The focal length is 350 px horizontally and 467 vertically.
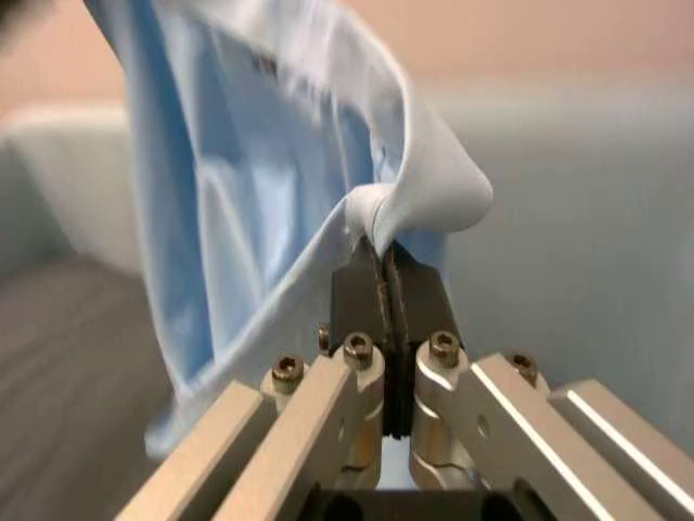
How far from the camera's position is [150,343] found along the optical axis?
31.81 inches

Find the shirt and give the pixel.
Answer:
(418, 206)

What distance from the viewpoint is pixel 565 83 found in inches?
17.24

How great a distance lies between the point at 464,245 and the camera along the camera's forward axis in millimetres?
596

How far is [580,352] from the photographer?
56.2 cm
